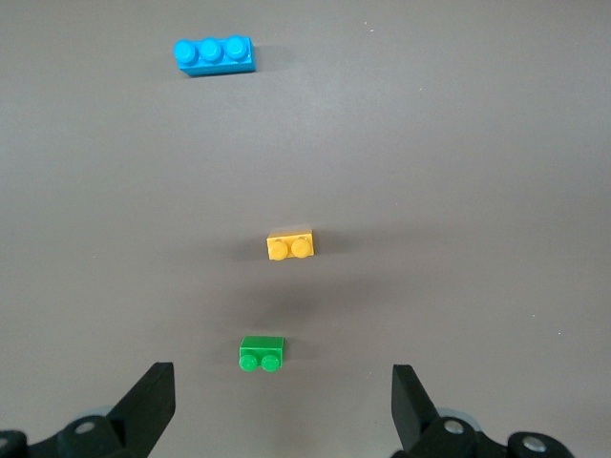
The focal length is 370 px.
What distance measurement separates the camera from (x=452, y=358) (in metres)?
0.586

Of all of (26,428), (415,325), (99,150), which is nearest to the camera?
(99,150)

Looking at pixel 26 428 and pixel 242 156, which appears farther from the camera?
pixel 26 428

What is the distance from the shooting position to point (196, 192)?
1.754 ft

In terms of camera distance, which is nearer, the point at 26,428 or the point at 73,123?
the point at 73,123

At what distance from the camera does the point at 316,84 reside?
504 millimetres

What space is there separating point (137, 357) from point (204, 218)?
25.4cm

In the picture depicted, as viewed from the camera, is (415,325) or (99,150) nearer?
(99,150)

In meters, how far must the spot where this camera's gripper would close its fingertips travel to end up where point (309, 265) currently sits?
0.392

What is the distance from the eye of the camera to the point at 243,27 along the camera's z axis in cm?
48.9

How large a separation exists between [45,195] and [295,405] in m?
0.501

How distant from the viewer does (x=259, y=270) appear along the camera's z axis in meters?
0.558

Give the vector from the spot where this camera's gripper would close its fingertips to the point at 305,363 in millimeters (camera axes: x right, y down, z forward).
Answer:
(6, 145, 424)

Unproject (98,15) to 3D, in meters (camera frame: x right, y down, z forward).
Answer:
(-0.278, -0.289, 0.486)

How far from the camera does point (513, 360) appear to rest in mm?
586

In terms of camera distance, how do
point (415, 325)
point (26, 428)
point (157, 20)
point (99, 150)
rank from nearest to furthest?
point (157, 20) → point (99, 150) → point (415, 325) → point (26, 428)

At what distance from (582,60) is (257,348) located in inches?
23.84

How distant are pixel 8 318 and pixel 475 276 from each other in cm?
72.7

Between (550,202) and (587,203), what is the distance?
5.5 centimetres

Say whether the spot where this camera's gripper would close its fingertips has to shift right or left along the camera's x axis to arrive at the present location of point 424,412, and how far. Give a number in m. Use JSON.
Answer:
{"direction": "right", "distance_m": 0.048}

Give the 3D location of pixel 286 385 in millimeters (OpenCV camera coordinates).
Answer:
(-35, 246, 597)

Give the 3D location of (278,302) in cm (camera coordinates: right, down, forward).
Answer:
(-4.6, 10.7, 56.8)

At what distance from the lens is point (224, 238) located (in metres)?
0.548

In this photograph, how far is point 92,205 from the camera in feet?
1.765

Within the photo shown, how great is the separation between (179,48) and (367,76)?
9.60 inches

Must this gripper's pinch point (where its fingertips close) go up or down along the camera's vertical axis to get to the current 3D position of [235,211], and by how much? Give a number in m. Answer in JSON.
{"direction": "up", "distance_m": 0.094}

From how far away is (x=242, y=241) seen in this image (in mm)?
549
